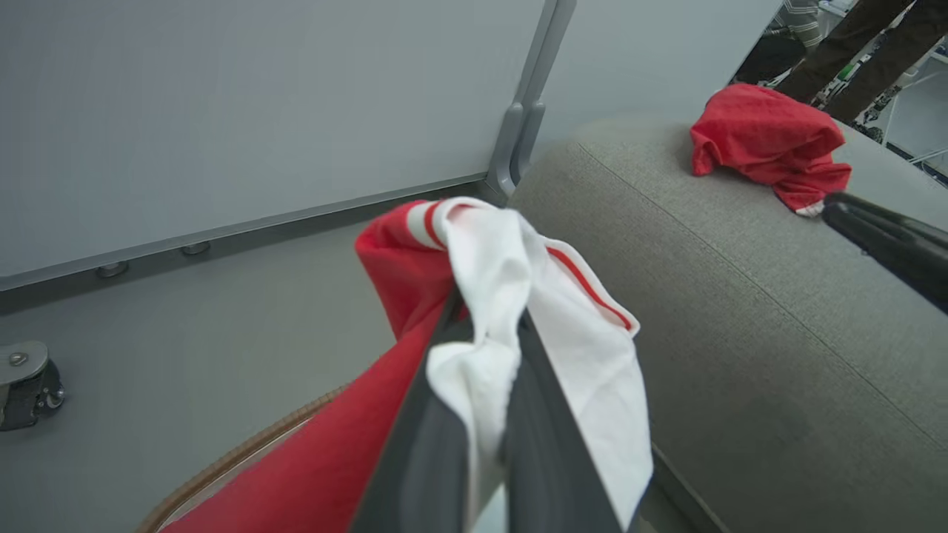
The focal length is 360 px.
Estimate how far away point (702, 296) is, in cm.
34.3
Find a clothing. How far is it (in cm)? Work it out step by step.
Pixel: (761, 134)
Endpoints: (699, 119), (848, 176)
Size in pixels = sqrt((848 - 699)**2 + (176 - 119)**2) = 160 px
True size ~ 16.9 cm
Depth = focal length * true size / size in pixels = 360 * 16.9 / 160 = 38.0 cm
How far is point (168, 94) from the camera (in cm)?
37.0
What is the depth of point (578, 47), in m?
0.70
